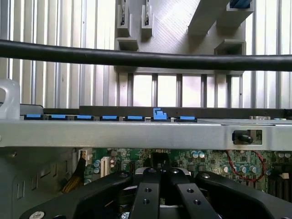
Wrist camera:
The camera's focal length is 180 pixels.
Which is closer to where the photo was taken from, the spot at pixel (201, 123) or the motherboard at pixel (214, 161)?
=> The spot at pixel (201, 123)
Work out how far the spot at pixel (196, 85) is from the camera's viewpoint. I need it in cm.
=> 28.9 centimeters
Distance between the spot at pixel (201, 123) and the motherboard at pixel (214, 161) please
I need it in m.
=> 0.174 meters
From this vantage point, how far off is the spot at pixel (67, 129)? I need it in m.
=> 0.117 meters
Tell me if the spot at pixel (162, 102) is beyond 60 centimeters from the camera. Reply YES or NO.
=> NO
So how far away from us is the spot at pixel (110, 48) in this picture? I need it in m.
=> 0.287 meters
